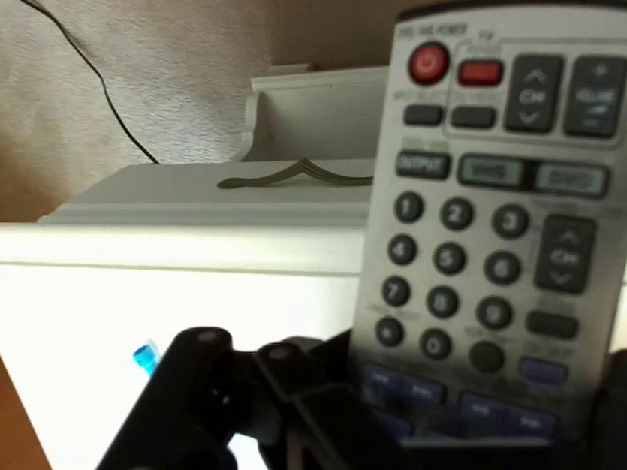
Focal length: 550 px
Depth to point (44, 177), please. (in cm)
roughly 119.6 centimeters
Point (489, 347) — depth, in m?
roughly 0.104 meters
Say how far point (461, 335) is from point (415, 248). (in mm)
roughly 19 millimeters
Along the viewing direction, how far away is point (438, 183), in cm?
roughly 10.8 centimeters
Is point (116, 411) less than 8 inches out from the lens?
no
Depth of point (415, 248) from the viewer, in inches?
roughly 4.4 inches
